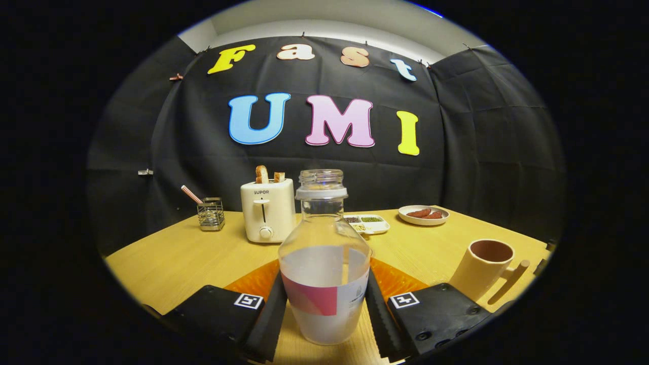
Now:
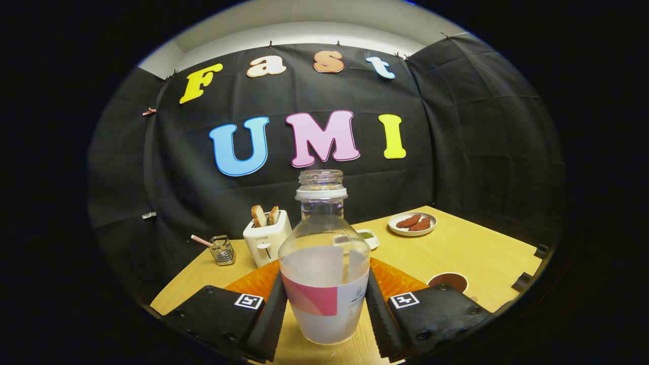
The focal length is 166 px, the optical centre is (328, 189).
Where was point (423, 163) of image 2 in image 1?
[435, 165]
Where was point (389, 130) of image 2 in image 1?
[405, 126]
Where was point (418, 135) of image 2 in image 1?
[432, 137]
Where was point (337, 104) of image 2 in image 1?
[358, 94]
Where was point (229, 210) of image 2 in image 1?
[231, 176]
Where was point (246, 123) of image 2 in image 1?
[268, 97]
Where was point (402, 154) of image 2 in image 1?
[416, 151]
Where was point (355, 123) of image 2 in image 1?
[373, 113]
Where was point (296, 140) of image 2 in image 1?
[314, 119]
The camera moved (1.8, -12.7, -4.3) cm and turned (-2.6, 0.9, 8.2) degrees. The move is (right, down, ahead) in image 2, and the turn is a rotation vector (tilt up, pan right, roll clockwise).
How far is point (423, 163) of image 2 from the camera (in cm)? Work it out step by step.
Match in image 1: (435, 165)
Lens distortion: too large to triangulate
Depth by eye: about 98.6 cm
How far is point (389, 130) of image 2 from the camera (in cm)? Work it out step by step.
Match in image 1: (405, 126)
Lens distortion: too large to triangulate
Depth by eye: about 86.6 cm
